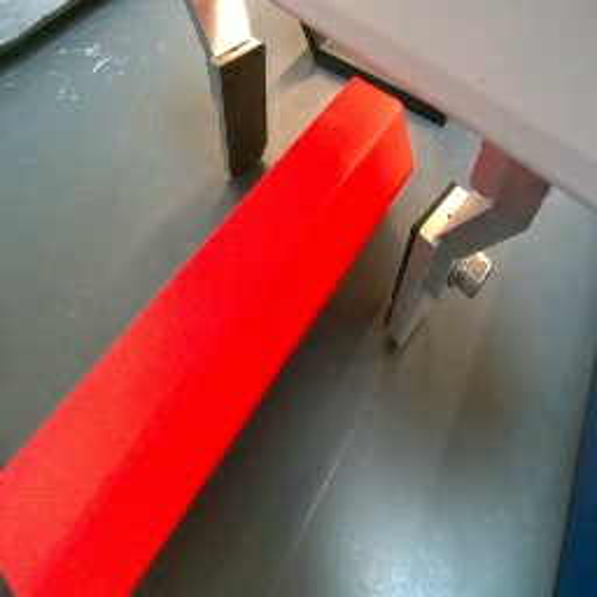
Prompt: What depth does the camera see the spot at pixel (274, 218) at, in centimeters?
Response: 11.1

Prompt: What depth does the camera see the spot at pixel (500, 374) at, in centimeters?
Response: 12.7

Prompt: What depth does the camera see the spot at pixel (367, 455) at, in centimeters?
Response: 11.6

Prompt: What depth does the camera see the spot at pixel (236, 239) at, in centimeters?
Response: 10.8

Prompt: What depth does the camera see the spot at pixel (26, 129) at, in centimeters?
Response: 19.0

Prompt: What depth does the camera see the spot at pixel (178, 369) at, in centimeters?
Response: 9.1

